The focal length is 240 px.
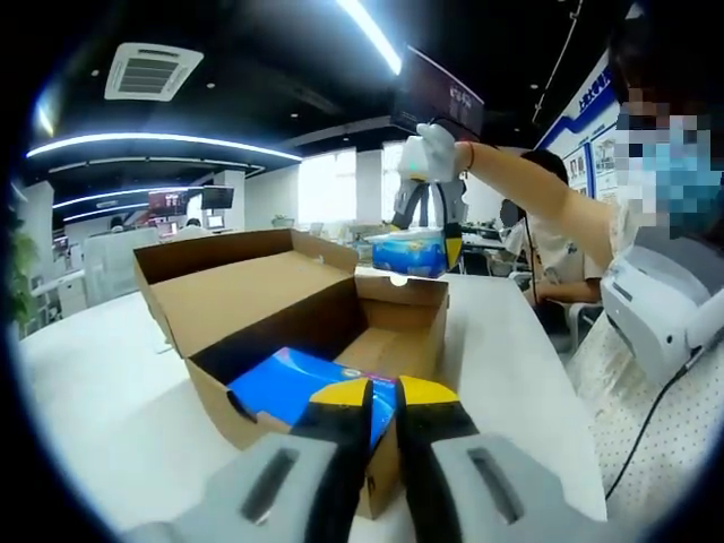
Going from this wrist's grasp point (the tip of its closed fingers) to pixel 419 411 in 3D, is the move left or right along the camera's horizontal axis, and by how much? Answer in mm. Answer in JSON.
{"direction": "right", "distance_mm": 19}

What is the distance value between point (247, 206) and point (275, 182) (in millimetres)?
1068

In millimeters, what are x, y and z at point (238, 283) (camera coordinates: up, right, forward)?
(-10, -173, 255)

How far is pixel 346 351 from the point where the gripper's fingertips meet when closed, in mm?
202

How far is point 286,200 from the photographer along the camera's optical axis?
5093mm

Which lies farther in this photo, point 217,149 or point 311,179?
point 311,179

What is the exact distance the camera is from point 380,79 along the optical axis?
7.516 ft

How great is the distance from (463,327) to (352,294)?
0.20m

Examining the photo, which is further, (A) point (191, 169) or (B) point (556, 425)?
(A) point (191, 169)

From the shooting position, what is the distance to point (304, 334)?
10.29 inches

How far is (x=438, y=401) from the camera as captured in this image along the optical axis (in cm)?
8.8

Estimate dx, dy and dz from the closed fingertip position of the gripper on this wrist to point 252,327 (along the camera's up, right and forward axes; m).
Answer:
(0.003, -0.112, 0.066)

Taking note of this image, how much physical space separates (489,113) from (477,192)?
143.8cm

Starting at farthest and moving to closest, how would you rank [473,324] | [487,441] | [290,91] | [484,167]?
[290,91] > [473,324] > [484,167] > [487,441]

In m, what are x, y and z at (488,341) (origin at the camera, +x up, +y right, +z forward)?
(-0.107, 0.177, 0.346)

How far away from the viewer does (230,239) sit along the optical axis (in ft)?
1.01

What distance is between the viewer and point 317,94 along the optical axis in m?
2.49

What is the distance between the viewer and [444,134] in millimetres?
250

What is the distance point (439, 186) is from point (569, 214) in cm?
23.9

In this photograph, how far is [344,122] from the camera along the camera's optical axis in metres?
3.58

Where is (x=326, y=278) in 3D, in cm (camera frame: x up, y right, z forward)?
(-0.5, -7.5, 33.5)

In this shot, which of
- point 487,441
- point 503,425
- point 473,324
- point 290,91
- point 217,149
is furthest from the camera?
point 217,149

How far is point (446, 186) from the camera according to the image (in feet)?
1.02

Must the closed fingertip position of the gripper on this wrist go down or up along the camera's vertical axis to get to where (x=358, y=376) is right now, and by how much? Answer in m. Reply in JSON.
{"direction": "down", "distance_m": 0.030}

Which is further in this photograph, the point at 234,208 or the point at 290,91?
the point at 234,208

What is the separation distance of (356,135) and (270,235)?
454.2 cm

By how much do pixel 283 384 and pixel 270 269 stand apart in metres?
0.20
